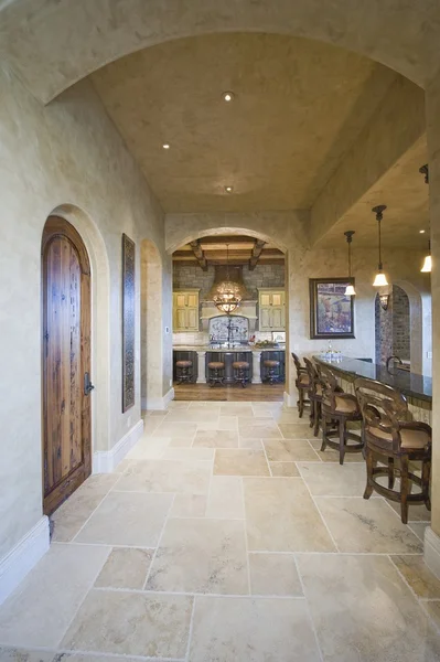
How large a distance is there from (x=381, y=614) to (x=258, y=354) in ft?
21.9

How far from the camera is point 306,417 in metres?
4.80

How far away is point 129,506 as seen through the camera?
239 cm

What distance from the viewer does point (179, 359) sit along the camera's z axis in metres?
8.33

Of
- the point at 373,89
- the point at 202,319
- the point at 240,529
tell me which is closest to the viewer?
the point at 240,529

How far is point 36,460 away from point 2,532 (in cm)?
39

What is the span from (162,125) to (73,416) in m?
2.97

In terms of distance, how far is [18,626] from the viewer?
1.41 metres

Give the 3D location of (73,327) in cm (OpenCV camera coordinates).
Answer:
(-128, -3, 262)

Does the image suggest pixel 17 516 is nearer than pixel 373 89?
Yes

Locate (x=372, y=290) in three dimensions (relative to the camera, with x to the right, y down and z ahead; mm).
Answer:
(2718, -719, 5336)

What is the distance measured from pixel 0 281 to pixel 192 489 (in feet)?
7.14

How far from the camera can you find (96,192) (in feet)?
9.00

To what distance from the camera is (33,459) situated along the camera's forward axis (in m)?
1.84

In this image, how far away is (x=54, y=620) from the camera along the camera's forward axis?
144cm

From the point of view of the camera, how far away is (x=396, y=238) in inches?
184

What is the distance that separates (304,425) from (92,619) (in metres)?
3.48

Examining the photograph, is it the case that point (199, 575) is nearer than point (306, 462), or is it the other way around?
point (199, 575)

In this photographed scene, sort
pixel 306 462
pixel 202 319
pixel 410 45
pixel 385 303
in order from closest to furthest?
pixel 410 45 → pixel 306 462 → pixel 385 303 → pixel 202 319

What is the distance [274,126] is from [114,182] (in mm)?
1749

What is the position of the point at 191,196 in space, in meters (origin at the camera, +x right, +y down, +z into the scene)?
(-0.46, -2.16, 4.81)

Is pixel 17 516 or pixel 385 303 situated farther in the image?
pixel 385 303

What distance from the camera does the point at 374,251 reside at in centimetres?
530
